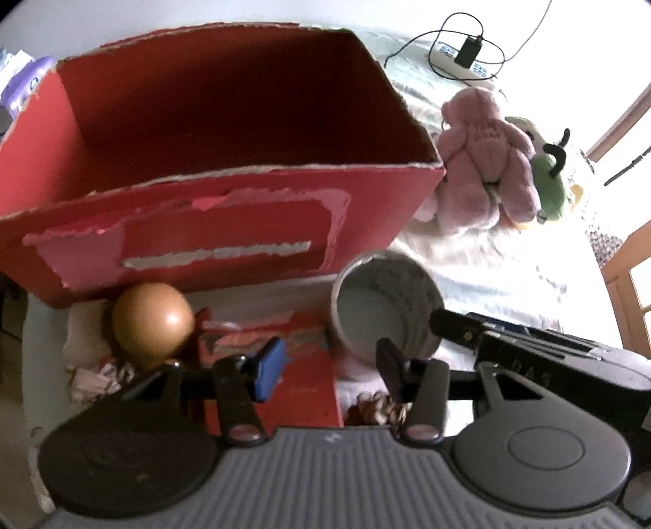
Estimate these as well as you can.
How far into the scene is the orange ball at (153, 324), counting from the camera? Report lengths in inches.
6 inches
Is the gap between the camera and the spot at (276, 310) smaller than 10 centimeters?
no
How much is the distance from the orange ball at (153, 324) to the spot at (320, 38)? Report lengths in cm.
27 centimeters
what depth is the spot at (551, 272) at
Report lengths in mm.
336 millimeters
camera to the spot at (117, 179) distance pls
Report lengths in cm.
24 centimeters
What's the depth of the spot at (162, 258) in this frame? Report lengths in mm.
158 millimeters
